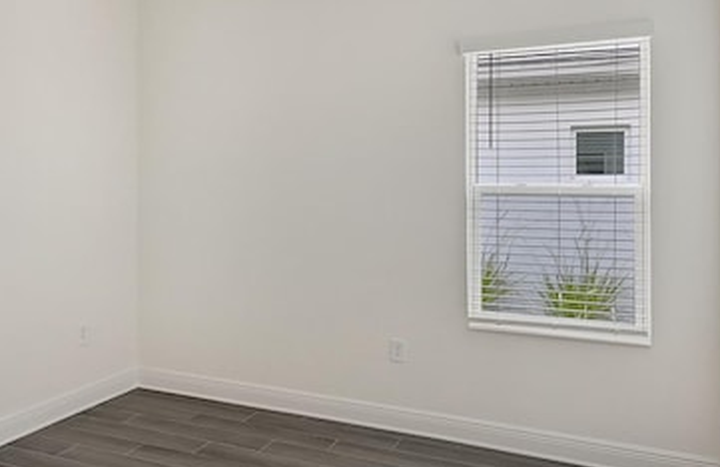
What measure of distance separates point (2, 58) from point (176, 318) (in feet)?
6.15

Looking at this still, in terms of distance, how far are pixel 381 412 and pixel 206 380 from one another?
46.9 inches

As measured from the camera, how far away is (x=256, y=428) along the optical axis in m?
3.66

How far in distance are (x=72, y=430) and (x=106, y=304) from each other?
795mm

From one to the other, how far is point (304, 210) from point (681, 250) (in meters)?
1.97

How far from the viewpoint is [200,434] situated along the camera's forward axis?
3.56 m

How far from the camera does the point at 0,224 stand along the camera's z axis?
10.8ft

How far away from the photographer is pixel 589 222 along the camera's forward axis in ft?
10.6

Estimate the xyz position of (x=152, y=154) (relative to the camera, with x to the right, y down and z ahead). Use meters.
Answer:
(-1.38, -0.53, 4.21)

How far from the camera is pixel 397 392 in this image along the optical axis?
365 cm

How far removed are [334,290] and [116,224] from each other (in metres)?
1.51

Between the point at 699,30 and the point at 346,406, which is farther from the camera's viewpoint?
the point at 346,406

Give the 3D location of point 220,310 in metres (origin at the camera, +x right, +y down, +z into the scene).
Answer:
(-0.88, 0.48, 4.08)

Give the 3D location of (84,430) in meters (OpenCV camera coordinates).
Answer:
(-1.52, 1.07, 3.58)

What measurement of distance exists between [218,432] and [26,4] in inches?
99.8

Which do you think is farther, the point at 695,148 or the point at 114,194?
the point at 114,194

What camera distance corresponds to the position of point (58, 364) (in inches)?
146

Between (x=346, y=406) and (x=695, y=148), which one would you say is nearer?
(x=695, y=148)

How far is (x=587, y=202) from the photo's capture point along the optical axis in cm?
324

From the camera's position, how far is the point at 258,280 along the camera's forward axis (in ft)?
13.0

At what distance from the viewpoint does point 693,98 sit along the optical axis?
2.99 meters
